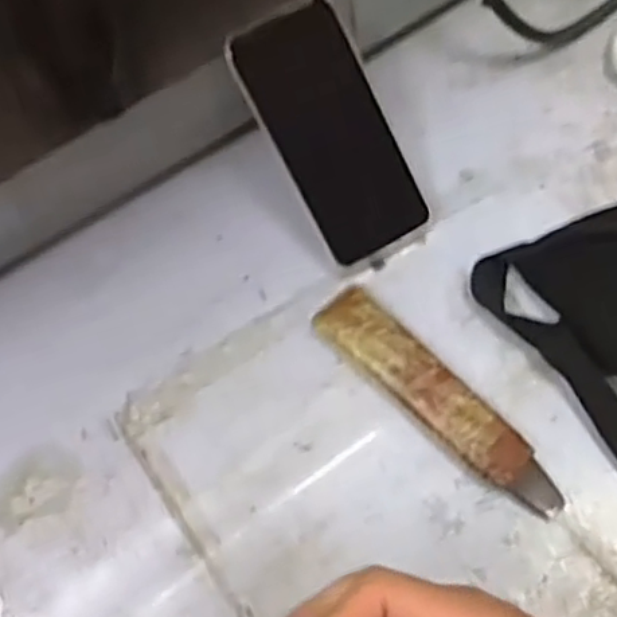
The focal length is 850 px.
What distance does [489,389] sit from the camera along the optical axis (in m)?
0.53

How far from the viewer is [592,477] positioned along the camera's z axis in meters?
0.50

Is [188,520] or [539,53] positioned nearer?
[188,520]

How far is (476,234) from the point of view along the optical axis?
0.58 meters

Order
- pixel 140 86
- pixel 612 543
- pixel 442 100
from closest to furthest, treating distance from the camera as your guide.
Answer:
pixel 612 543, pixel 140 86, pixel 442 100

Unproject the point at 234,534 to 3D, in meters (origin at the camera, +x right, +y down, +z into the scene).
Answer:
(-0.044, 0.136, 0.506)

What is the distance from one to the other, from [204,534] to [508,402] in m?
0.20

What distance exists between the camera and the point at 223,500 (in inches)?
20.26

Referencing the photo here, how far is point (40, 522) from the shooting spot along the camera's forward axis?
1.712 ft

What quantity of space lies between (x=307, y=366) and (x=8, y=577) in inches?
8.67

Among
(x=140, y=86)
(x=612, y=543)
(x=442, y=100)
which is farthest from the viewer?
(x=442, y=100)

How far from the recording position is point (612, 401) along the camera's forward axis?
496 millimetres

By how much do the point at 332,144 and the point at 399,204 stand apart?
6.0cm

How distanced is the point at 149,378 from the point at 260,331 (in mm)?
77

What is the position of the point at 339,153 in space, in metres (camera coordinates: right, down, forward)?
(0.021, -0.098, 0.557)

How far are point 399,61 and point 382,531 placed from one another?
341 mm

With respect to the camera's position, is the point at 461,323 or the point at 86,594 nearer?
the point at 86,594

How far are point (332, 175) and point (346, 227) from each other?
1.37 inches

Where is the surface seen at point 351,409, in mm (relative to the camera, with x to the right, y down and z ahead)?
(27, 63, 528)

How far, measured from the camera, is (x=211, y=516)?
1.679ft

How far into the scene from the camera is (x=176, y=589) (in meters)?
0.49

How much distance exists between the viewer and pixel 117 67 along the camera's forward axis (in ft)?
1.74

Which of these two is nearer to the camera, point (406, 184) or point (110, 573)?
point (110, 573)
